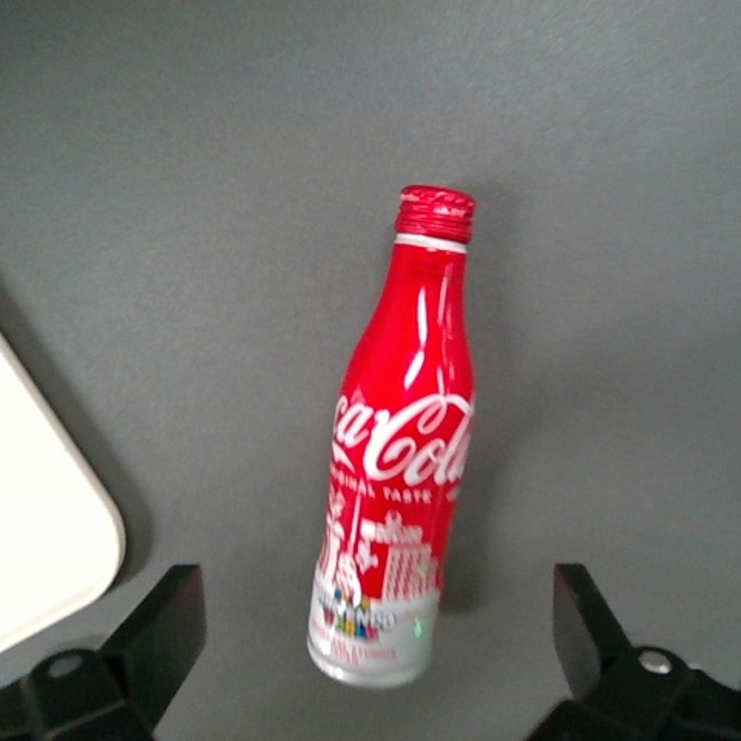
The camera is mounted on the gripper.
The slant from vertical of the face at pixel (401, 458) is 87 deg.
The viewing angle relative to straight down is 11 deg.
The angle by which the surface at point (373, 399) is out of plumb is 66 deg.
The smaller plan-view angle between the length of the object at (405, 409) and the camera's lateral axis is 81 deg.
